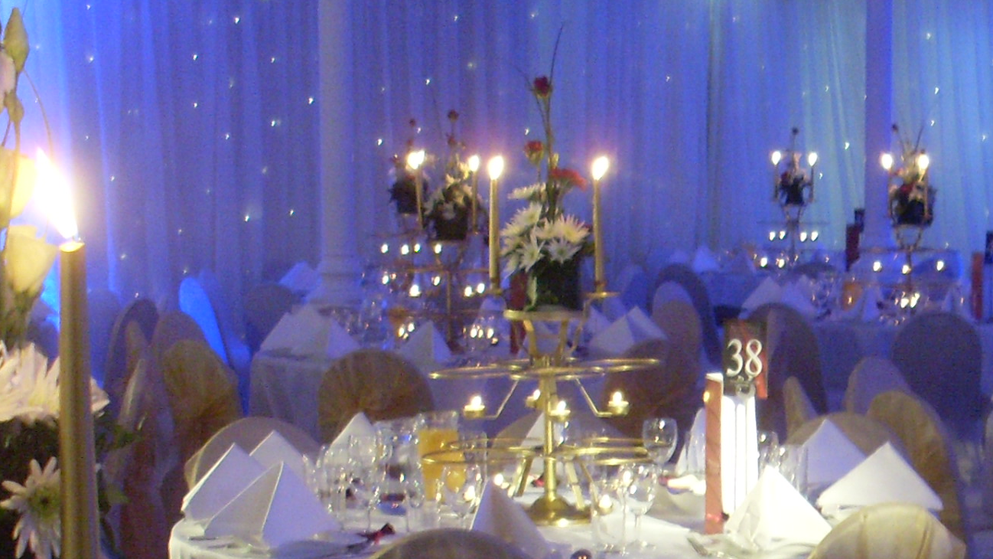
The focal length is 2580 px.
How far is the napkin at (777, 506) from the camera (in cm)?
537.4
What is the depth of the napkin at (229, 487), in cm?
573.3
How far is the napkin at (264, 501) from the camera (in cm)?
562.6
